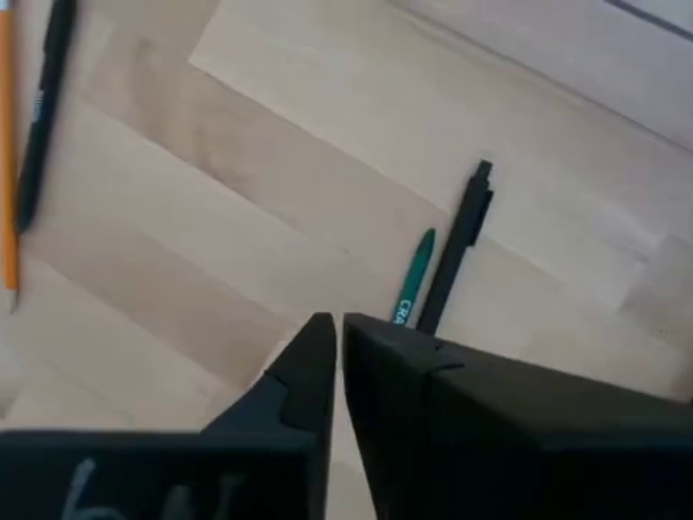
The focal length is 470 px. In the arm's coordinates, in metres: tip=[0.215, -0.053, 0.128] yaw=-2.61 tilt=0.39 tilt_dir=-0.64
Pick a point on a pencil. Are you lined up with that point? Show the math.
Pencil: at (6, 100)
Spot straight below the gripper: (357, 292)
Gap right in the picture ~ -0.200 m
Gap up in the picture ~ 0.106 m
Picture right, in the arm's axes = (cos(yaw), sin(yaw)) = (cos(-2.61), sin(-2.61)) = (-0.862, -0.507)
Picture up, in the arm's axes = (-sin(yaw), cos(yaw)) = (0.507, -0.862)
Move = gap right * picture right + gap up * picture up = -0.200 * (-0.862, -0.507) + 0.106 * (0.507, -0.862) = (0.226, 0.010) m
Goal = tip + move = (0.215, -0.053) + (0.226, 0.010) = (0.441, -0.043) m
Distance to move = sqrt(0.226**2 + 0.010**2) = 0.226 m
Lined up (within 0.02 m)? 0.226 >= 0.02, so no
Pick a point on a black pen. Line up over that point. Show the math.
Black pen: at (61, 22)
Spot straight below the gripper: (357, 292)
Gap right in the picture ~ -0.164 m
Gap up in the picture ~ 0.147 m
Picture right, in the arm's axes = (cos(yaw), sin(yaw)) = (cos(-2.61), sin(-2.61)) = (-0.862, -0.507)
Picture up, in the arm's axes = (-sin(yaw), cos(yaw)) = (0.507, -0.862)
Move = gap right * picture right + gap up * picture up = -0.164 * (-0.862, -0.507) + 0.147 * (0.507, -0.862) = (0.216, -0.044) m
Goal = tip + move = (0.215, -0.053) + (0.216, -0.044) = (0.431, -0.097) m
Distance to move = sqrt(0.216**2 + (-0.044)**2) = 0.220 m
Lined up before moving (within 0.02 m)? 0.220 >= 0.02, so no
